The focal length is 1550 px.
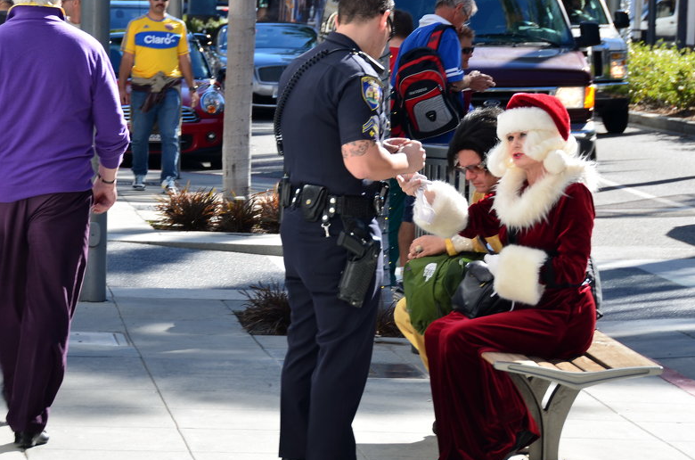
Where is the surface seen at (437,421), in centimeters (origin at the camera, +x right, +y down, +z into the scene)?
(34, 72, 586)

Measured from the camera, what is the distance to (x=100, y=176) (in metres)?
6.09

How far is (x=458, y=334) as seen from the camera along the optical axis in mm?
5805

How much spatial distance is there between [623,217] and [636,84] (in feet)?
42.6

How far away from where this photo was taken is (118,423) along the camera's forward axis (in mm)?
6346

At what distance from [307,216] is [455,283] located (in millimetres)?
1194

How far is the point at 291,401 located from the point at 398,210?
358 centimetres

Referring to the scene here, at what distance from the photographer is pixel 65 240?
5871 millimetres

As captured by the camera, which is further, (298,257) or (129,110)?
(129,110)

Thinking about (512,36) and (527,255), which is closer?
(527,255)

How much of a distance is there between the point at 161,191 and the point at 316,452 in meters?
9.35

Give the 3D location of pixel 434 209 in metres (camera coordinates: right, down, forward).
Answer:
(0.34, -0.08, 6.09)

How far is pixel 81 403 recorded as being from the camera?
21.7 ft

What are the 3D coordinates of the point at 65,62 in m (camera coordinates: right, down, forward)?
(-1.08, -0.64, 5.84)

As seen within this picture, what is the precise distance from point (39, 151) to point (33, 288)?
52 centimetres

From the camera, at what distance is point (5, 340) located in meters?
5.99

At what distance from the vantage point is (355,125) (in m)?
5.12

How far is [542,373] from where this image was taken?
5.61 meters

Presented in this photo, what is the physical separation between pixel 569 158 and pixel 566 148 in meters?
0.08

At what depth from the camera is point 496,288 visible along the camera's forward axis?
586cm

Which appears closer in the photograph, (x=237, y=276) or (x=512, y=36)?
(x=237, y=276)

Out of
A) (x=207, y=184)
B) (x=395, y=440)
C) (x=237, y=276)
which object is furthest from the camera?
(x=207, y=184)

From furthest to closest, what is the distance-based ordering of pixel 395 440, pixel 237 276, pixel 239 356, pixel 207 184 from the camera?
pixel 207 184
pixel 237 276
pixel 239 356
pixel 395 440
